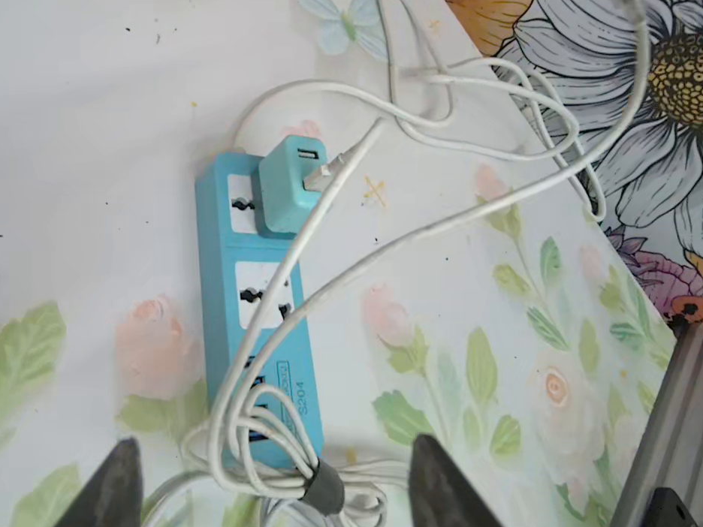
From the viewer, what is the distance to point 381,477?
0.320 meters

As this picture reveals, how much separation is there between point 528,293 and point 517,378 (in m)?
0.077

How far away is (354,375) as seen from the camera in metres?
0.338

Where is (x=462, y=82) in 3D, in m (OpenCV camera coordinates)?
(0.108, -0.173, 0.506)

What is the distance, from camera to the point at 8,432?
0.219 m

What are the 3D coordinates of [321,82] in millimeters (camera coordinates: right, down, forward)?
(-26, -138, 393)

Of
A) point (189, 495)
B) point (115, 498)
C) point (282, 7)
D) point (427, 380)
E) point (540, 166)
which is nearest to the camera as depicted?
point (115, 498)

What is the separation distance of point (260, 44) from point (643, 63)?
27.4 centimetres

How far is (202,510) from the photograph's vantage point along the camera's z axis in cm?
26.2

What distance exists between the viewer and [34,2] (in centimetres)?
27.4

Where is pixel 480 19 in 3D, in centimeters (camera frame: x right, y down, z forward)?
(15.3, -28.0, 60.6)

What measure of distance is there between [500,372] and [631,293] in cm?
23.1

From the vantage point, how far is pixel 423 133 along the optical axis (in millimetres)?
456

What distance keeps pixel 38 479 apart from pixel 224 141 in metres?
0.205

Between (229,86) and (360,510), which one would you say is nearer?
(360,510)

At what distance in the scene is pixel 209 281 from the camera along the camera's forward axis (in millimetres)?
282

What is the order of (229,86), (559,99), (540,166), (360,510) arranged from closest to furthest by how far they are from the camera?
(360,510), (229,86), (540,166), (559,99)

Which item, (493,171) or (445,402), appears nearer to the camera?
(445,402)

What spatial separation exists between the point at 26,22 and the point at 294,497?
0.290 meters

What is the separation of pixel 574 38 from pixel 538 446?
0.396 metres

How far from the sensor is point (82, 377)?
24.2 cm

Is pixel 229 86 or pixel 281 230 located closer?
pixel 281 230

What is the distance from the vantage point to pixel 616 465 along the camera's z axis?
1.523 feet
